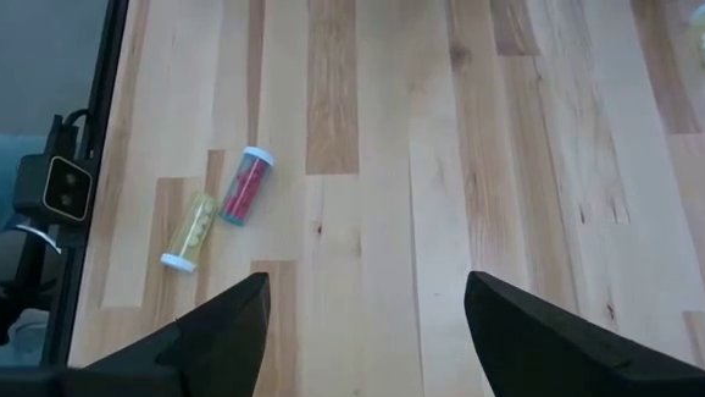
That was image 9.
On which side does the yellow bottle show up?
left
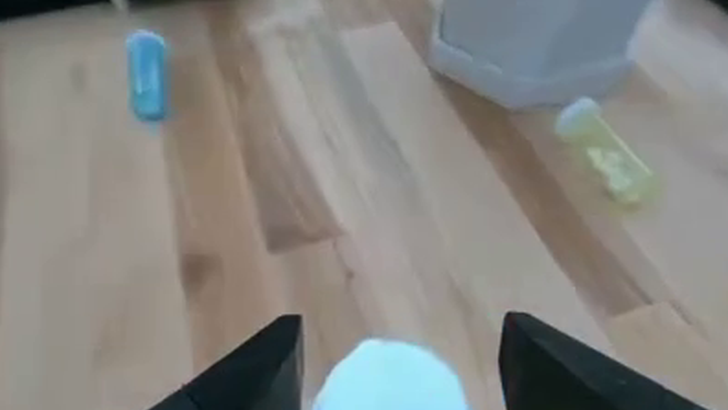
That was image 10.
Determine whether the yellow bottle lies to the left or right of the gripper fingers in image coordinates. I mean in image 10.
right
